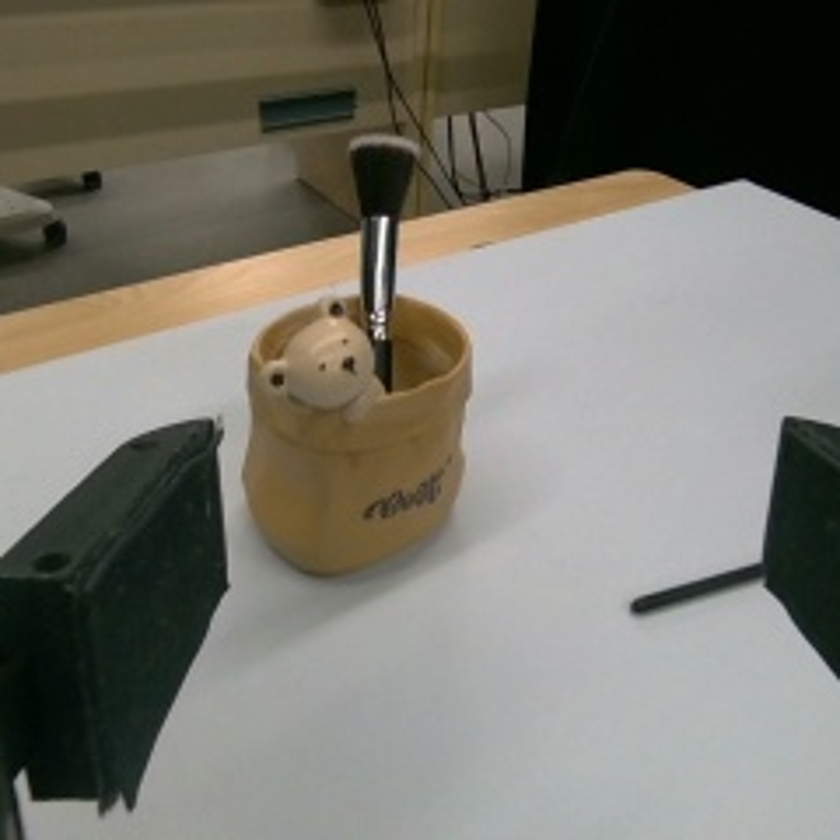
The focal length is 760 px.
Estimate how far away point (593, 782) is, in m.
0.225
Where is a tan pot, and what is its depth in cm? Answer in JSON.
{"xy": [351, 481], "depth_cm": 25.3}
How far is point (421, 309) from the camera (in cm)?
28.7
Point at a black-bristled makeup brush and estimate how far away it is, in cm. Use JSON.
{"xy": [383, 152], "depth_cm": 27.7}
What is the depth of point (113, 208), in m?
1.960
